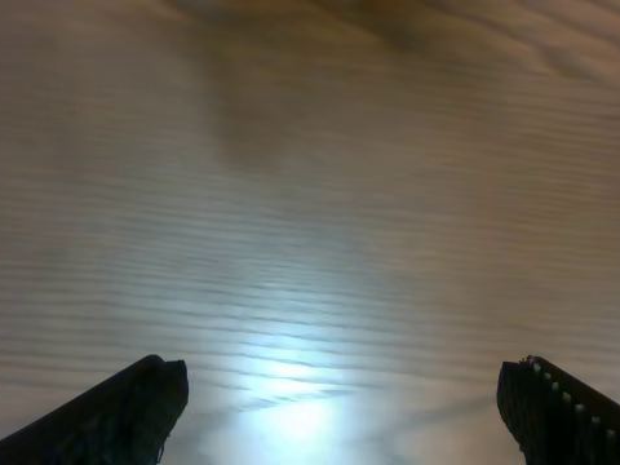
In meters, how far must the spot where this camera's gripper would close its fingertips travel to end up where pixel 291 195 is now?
0.124

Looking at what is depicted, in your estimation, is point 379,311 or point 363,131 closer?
point 363,131

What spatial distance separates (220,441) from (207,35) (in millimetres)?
209

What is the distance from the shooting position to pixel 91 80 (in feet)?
0.610

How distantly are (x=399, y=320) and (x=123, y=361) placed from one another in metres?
0.145

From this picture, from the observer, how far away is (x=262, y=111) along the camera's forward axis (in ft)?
0.640

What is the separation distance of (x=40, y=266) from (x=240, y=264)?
91 millimetres

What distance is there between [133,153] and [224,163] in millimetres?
40

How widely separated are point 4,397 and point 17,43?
0.167m

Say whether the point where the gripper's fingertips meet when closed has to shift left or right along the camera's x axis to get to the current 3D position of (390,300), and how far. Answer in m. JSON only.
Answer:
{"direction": "right", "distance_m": 0.037}

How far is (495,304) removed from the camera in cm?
23.1

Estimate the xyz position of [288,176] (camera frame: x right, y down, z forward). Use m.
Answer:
(-0.010, -0.027, 0.204)

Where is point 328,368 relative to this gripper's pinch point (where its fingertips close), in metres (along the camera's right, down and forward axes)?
(0.003, 0.042, 0.138)

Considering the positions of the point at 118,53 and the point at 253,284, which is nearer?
the point at 118,53

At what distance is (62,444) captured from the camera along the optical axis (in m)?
0.066

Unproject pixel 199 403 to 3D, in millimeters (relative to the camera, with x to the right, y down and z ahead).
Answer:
(-59, 92, 231)

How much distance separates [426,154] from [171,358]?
0.549 feet

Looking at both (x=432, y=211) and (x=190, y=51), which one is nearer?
(x=190, y=51)

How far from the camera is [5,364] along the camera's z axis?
0.216m

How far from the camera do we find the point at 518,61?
7.79 inches

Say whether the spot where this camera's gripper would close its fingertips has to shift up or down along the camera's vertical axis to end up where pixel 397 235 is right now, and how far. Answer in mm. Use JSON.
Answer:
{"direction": "up", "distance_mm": 32}

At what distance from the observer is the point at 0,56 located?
0.181m

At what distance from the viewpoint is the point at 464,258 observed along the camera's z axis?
0.223 m

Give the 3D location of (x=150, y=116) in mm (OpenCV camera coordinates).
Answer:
(-70, -51, 192)

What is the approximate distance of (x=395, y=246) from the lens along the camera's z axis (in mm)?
217
